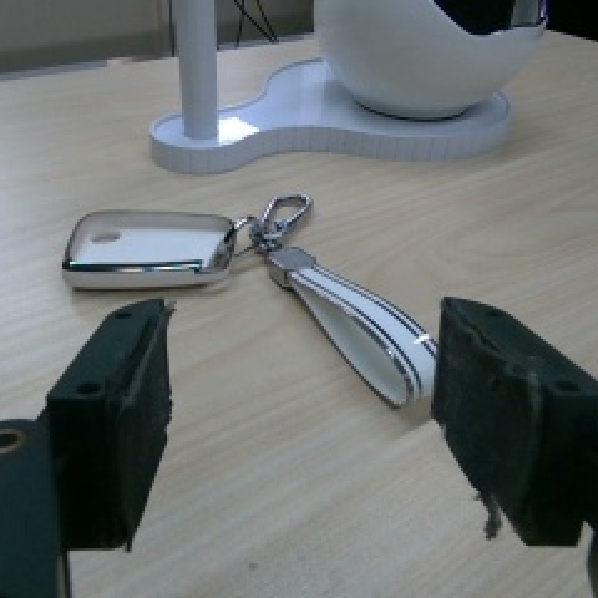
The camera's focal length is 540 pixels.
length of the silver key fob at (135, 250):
0.065 m.
